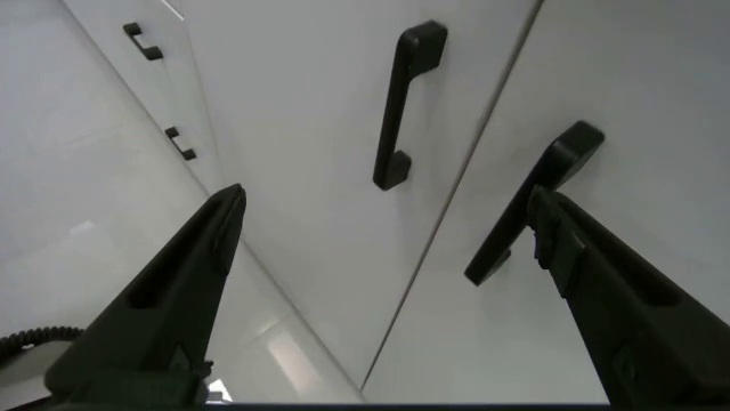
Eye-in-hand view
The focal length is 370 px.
Prompt: The point at (318, 119): less than 20 cm from camera?
Response: No

Prompt: How far are the point at (37, 222) and the point at (130, 137) from each other?
Response: Straight-line distance, the point at (37, 222) to the point at (130, 137): 29.6 cm.

Prompt: Which one is farther, camera-wise: the point at (278, 217) or the point at (130, 137)?
Response: Of the point at (278, 217) and the point at (130, 137), the more distant from the viewpoint is the point at (130, 137).

Prompt: Of the point at (705, 22) and the point at (37, 222), which is a longer way from the camera?
Response: Of the point at (705, 22) and the point at (37, 222), the one with the larger depth is the point at (37, 222).

